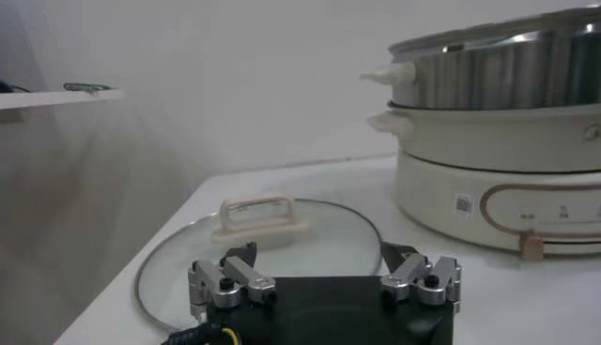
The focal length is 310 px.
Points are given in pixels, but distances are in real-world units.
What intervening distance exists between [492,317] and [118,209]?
0.816 m

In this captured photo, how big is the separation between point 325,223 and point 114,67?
1.962 ft

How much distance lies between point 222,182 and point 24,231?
1.898 feet

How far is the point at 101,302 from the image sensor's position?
1.011ft

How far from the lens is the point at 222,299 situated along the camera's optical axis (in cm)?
15.0

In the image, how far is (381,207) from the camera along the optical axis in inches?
18.04

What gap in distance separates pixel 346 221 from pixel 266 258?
4.96 inches

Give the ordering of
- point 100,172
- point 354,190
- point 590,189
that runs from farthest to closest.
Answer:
point 100,172 > point 354,190 > point 590,189

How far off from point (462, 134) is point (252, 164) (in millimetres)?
518

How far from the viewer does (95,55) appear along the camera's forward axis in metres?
0.673

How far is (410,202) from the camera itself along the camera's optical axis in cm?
38.1

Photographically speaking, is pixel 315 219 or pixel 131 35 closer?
pixel 315 219

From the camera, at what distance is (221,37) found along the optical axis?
0.657 metres

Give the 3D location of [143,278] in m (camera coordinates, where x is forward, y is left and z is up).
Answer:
(0.338, 0.173, -0.111)

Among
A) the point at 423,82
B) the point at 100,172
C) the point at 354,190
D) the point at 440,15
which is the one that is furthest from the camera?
the point at 100,172

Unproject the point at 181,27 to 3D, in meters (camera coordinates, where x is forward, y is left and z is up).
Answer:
(0.653, 0.252, 0.318)

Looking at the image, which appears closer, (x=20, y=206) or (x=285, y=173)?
(x=285, y=173)

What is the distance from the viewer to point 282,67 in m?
0.672

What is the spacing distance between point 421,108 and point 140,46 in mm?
619

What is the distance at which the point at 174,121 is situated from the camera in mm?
712

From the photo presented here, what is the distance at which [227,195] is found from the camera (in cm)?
58.9

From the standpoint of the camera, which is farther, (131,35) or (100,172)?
(100,172)

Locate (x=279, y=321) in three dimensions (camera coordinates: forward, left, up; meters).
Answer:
(0.136, 0.009, -0.063)
